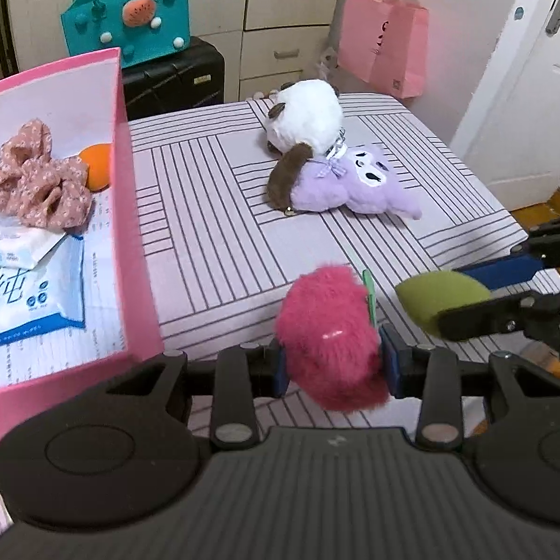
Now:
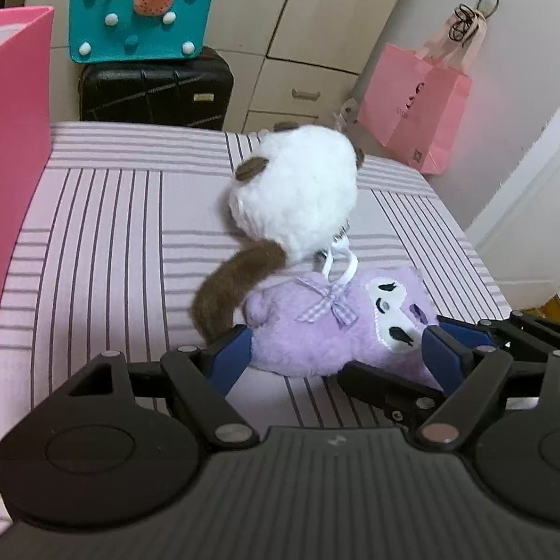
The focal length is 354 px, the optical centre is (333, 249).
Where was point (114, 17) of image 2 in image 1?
[108, 35]
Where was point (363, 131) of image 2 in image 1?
[346, 74]
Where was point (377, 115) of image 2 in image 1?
[354, 57]
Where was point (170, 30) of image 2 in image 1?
[159, 32]
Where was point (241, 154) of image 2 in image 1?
[262, 111]
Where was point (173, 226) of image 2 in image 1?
[236, 164]
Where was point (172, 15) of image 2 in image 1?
[158, 19]
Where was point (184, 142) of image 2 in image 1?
[221, 114]
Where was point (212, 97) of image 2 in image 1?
[209, 77]
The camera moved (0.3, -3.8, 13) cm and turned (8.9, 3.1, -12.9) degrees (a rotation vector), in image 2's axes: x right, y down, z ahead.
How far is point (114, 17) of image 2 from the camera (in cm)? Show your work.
Match in image 1: (108, 35)
Lens distortion: too large to triangulate
Estimated depth ~ 46.2 cm
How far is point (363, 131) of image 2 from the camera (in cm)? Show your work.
Match in image 1: (346, 74)
Lens distortion: too large to triangulate
Estimated depth ~ 102.6 cm
